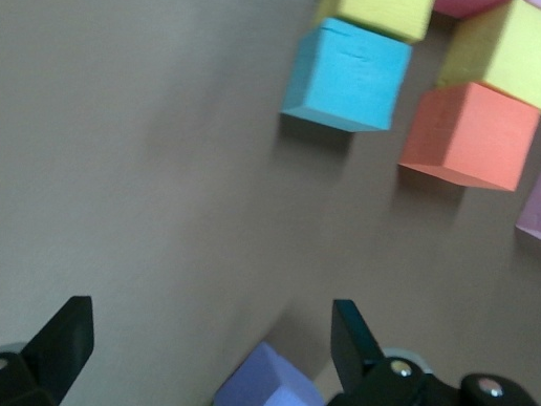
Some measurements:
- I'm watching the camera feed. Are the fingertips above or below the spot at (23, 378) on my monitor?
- Above
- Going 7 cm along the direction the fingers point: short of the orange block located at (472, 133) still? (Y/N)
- Y
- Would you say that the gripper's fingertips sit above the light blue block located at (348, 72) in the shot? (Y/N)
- N
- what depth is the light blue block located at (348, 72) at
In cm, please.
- Around 26.6 cm
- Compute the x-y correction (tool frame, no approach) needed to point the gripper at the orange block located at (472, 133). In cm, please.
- Right by 17.3 cm / up by 7.5 cm
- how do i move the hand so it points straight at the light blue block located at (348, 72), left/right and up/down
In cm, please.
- Right by 8.2 cm / up by 11.4 cm
